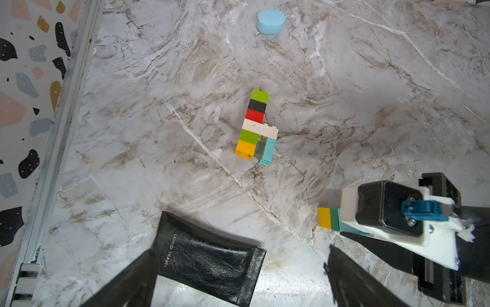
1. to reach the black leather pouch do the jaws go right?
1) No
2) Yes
1
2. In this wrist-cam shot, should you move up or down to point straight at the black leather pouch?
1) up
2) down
2
